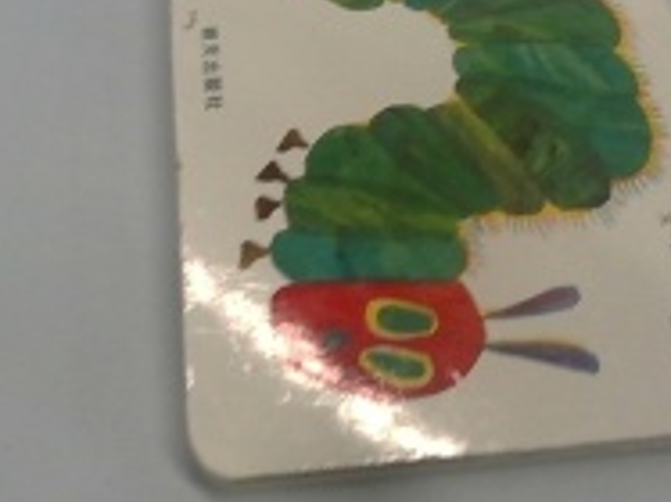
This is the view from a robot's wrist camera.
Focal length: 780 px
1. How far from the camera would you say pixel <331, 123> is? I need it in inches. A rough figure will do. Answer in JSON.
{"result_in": 7}
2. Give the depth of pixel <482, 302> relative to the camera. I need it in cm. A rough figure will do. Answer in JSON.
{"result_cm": 16}
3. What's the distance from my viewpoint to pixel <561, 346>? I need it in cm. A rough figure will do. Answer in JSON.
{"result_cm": 16}
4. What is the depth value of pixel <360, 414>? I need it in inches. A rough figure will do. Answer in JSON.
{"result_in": 6}
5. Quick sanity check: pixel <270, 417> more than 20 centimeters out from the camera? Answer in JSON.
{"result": false}
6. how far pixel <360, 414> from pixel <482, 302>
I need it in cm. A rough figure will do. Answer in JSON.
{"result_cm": 4}
